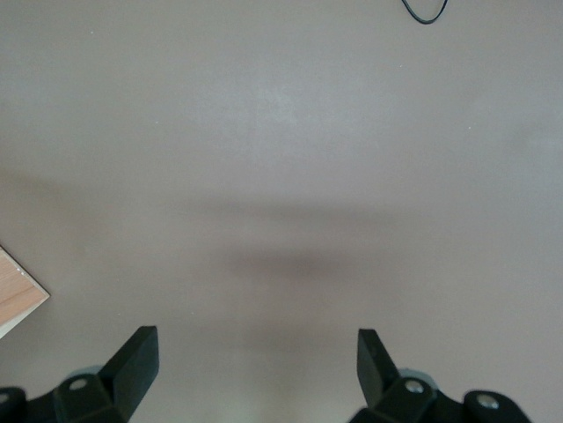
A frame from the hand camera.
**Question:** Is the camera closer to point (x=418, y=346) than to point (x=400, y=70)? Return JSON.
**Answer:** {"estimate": false}

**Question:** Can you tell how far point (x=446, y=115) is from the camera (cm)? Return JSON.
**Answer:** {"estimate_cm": 54.9}

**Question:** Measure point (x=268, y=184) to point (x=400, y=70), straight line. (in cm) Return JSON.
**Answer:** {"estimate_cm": 26.9}

